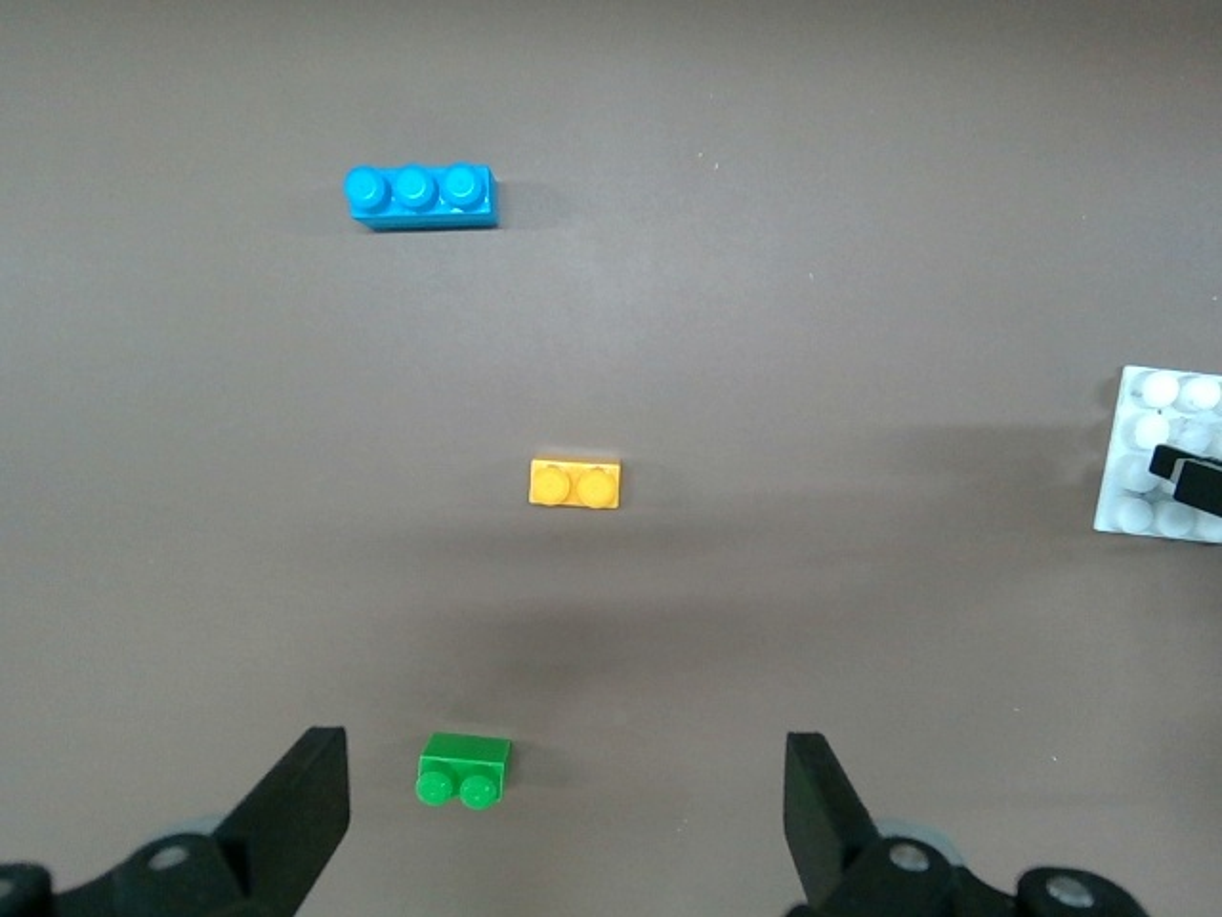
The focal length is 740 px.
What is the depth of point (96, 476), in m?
0.552
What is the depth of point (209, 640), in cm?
57.1
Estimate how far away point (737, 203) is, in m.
0.533
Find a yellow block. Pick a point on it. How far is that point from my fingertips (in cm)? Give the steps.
Where the fingertips would meet: pixel (570, 746), depth ≈ 16.4 cm
Yellow block: pixel (562, 482), depth ≈ 51.6 cm
Ahead = object depth − fingertip depth = 51.6 − 16.4 = 35.2 cm
Right of the fingertips ≈ -2.8 cm
Down from the fingertips ≈ -5.1 cm
Straight-line distance = √(ahead² + right² + down²) = √(35.2² + (-2.8)² + (-5.1)²) = 35.7 cm
